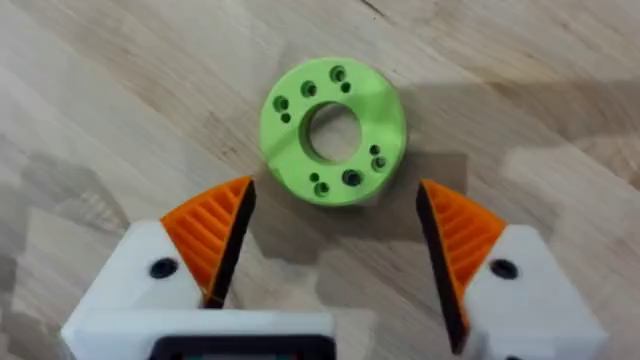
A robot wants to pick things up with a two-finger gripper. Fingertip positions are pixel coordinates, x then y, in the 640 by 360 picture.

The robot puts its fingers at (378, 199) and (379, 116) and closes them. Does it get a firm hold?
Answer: No

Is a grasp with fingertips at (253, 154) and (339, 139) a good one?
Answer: Yes

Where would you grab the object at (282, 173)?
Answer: [[313, 45], [332, 129]]

